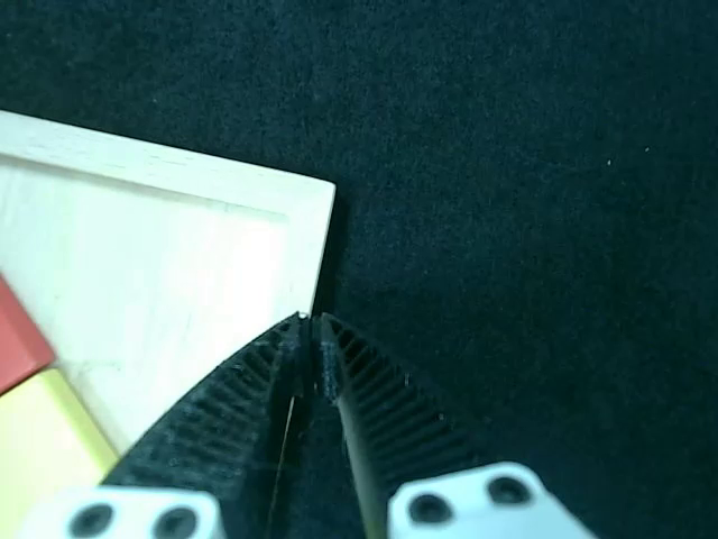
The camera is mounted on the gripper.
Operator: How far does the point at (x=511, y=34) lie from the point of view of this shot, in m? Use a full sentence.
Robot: The camera sees the point at (x=511, y=34) at a depth of 0.14 meters.
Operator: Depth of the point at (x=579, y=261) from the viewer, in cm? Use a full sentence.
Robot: The estimated depth of the point at (x=579, y=261) from the camera is 14 centimeters.
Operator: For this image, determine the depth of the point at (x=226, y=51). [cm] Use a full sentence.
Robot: The distance from the camera to the point at (x=226, y=51) is 13 centimeters.
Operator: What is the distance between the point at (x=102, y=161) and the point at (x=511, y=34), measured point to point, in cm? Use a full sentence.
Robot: The estimated distance from the point at (x=511, y=34) to the point at (x=102, y=161) is 11 centimeters.
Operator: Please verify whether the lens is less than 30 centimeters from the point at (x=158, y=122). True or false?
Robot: true
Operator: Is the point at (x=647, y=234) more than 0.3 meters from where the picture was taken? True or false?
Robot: false
